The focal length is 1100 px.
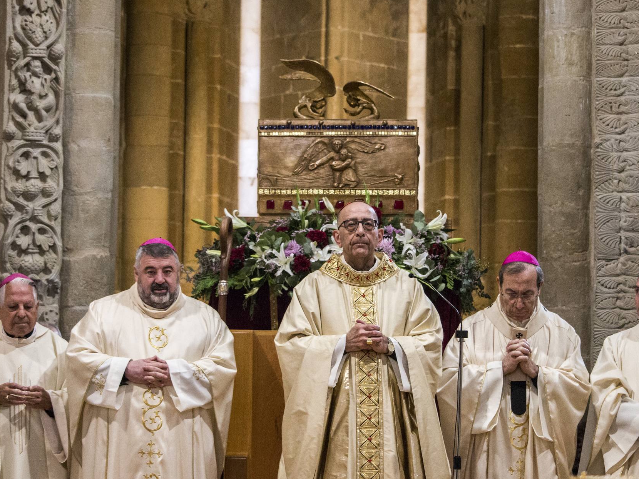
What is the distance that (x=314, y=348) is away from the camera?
599 cm

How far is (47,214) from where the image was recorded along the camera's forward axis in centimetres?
827

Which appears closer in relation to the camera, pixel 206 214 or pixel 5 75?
pixel 5 75

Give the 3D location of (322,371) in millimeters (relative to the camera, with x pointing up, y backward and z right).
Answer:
(-709, -5958, 13)

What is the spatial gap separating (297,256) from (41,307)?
2.18 metres

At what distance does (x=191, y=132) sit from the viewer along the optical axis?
494 inches

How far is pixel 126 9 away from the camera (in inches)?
484

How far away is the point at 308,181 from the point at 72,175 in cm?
181

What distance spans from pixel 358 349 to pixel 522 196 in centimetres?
656

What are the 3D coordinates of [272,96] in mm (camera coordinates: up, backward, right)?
(1685, -13026, -557)

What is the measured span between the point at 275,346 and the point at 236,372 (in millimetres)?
266

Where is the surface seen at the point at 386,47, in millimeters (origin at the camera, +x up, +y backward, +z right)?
(2245, -12924, 782)

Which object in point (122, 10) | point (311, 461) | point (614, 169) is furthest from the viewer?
point (122, 10)

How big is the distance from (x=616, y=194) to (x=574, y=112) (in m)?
0.73

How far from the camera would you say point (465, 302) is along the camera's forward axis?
749cm

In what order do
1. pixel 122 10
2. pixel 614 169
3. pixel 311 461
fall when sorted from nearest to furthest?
pixel 311 461 < pixel 614 169 < pixel 122 10

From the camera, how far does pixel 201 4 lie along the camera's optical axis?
41.5 feet

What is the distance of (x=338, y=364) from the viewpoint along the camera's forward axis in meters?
5.98

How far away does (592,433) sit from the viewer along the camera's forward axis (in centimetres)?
623

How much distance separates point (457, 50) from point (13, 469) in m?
8.30

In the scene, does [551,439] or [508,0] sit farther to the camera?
[508,0]

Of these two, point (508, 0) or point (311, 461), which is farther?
point (508, 0)

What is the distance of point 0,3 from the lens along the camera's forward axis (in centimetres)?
844
